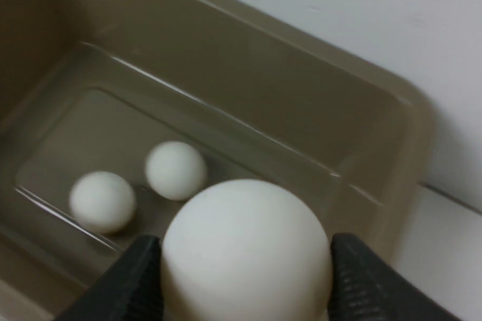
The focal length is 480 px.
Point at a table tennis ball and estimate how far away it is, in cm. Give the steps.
Pixel: (247, 259)
Edge pixels: (162, 254), (329, 254)
Apparent size = 329 - 162 = 167 px
Actual size ≈ 3.7 cm
Depth = focal length · actual size / apparent size = 480 · 3.7 / 167 = 10.6 cm
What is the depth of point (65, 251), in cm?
32.5
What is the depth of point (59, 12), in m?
0.397
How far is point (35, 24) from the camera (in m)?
0.382
